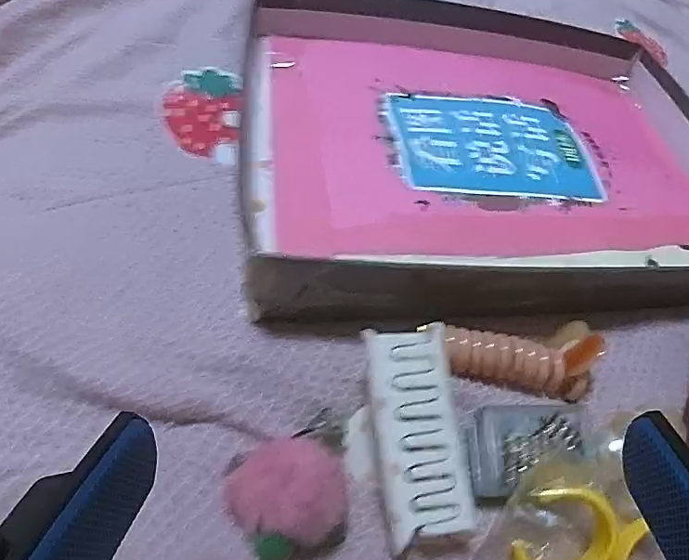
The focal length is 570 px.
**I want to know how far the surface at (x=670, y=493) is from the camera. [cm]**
8.4 cm

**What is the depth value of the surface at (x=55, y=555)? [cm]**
6.9 cm

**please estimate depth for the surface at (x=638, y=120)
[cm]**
37.9 cm

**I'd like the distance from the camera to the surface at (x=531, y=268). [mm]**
214 mm

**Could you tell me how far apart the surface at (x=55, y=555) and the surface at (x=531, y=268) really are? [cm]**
19.1 cm

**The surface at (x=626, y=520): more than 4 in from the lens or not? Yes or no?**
yes

